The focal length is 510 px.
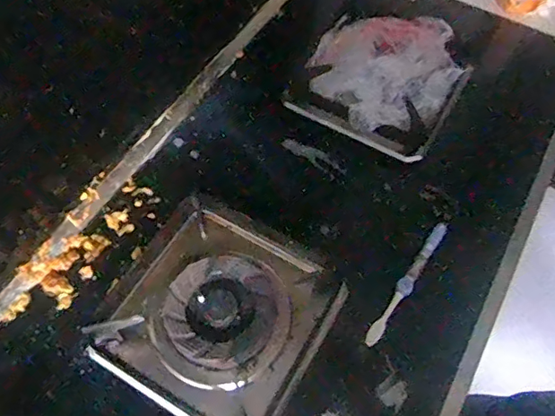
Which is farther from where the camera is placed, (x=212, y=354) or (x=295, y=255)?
(x=295, y=255)

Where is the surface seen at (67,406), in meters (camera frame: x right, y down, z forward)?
(-0.218, 0.206, 0.531)

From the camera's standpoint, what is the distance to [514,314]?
4.532 feet

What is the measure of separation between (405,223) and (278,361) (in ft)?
0.754

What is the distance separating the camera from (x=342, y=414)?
519 mm

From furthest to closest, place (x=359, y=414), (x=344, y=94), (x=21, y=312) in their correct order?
(x=344, y=94)
(x=21, y=312)
(x=359, y=414)

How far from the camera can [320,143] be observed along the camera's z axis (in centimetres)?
70.0

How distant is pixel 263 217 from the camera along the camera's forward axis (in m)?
0.646

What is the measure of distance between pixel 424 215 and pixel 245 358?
0.283 metres

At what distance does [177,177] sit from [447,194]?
35.0 cm

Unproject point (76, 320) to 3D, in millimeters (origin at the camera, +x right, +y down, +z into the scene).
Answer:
(-224, 125, 569)

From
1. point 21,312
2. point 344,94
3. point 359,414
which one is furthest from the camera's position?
point 344,94

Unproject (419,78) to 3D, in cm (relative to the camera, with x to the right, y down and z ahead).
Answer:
(19.6, -17.9, 70.8)

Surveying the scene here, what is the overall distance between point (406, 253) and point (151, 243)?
308mm

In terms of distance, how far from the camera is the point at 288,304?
0.582 m

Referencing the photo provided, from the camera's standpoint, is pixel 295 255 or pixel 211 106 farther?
pixel 211 106

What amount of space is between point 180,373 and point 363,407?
7.69 inches

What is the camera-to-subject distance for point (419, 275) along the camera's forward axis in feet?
1.942

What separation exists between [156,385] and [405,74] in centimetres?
50.0

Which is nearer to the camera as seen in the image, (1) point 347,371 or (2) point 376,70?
(1) point 347,371

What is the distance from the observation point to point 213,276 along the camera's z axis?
1.885 ft

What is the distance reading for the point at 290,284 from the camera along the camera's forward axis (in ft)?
1.951

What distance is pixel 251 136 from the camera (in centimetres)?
70.6
